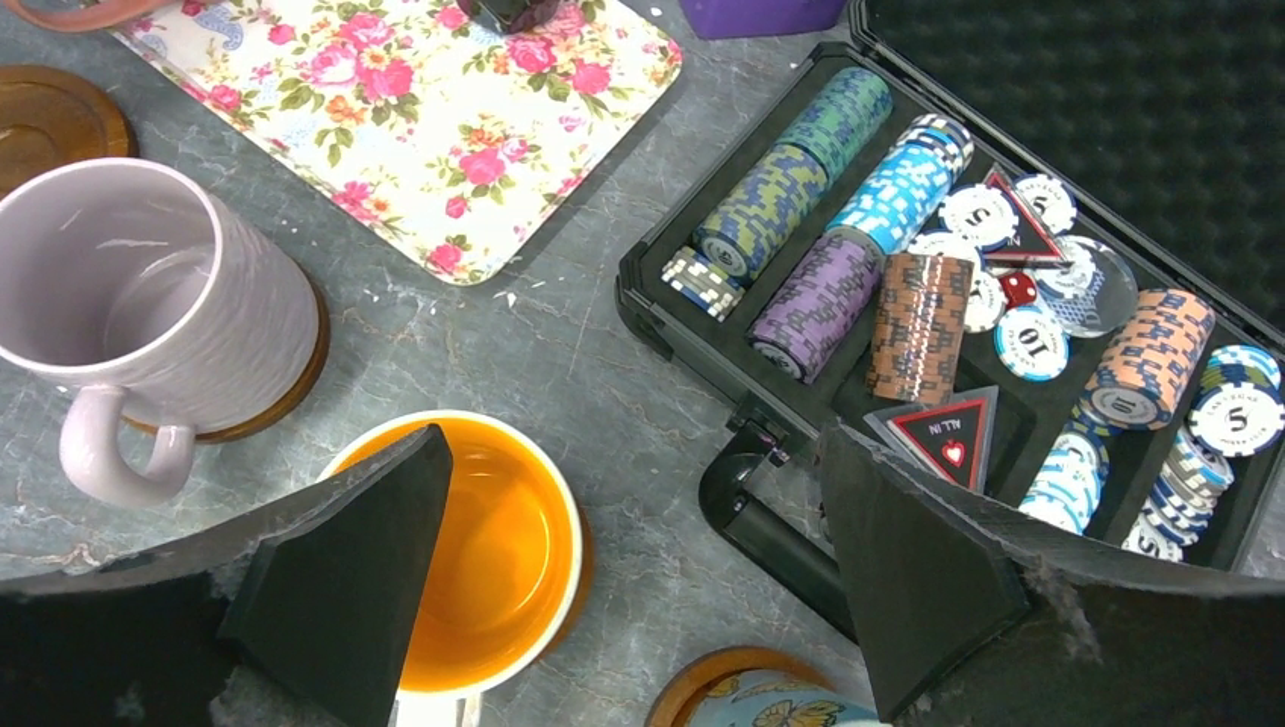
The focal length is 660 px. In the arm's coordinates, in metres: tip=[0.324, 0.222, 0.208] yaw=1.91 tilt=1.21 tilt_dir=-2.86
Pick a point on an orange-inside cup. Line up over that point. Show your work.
Orange-inside cup: pixel (502, 583)
Going straight down, the gripper lands at: (583, 517)
Error right in the picture ≈ -0.038 m
Error up in the picture ≈ -0.032 m
Picture right, in the arm's axes = (cos(yaw), sin(yaw)) = (cos(1.91), sin(1.91)) = (-0.333, 0.943)
Picture up, in the arm's axes = (-sin(yaw), cos(yaw)) = (-0.943, -0.333)
Move = error right * picture right + error up * picture up = -0.038 * (-0.333, 0.943) + (-0.032) * (-0.943, -0.333) = (0.043, -0.025) m
New position = tip + move = (0.324, 0.222) + (0.043, -0.025) = (0.367, 0.197) m
Distance to move = sqrt(0.043^2 + (-0.025)^2) = 0.050 m
Lined up already (within 0.02 m)? 0.050 >= 0.02, so no
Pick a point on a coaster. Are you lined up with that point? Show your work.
Coaster: pixel (64, 127)
Going straight down, the gripper lands at: (583, 517)
Error right in the picture ≈ -0.284 m
Error up in the picture ≈ 0.200 m
Picture right, in the arm's axes = (cos(yaw), sin(yaw)) = (cos(1.91), sin(1.91)) = (-0.333, 0.943)
Picture up, in the arm's axes = (-sin(yaw), cos(yaw)) = (-0.943, -0.333)
Move = error right * picture right + error up * picture up = -0.284 * (-0.333, 0.943) + 0.200 * (-0.943, -0.333) = (-0.094, -0.334) m
New position = tip + move = (0.324, 0.222) + (-0.094, -0.334) = (0.230, -0.112) m
Distance to move = sqrt((-0.094)^2 + (-0.334)^2) = 0.347 m
Lined up (within 0.02 m)? 0.347 >= 0.02, so no
